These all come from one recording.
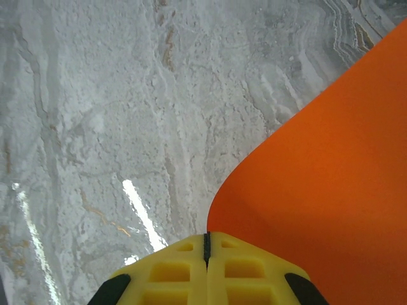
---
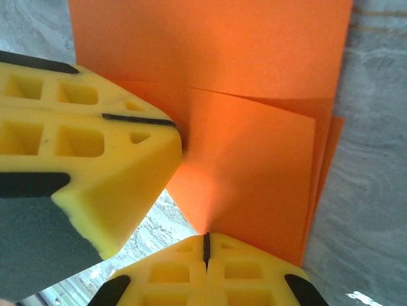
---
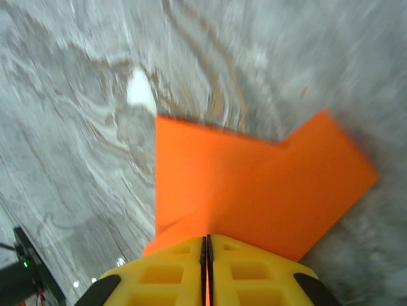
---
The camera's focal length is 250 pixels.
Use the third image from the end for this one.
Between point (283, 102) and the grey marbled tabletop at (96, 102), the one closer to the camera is point (283, 102).
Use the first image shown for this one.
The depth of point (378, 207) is 11 cm.
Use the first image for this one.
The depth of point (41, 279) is 15 cm.
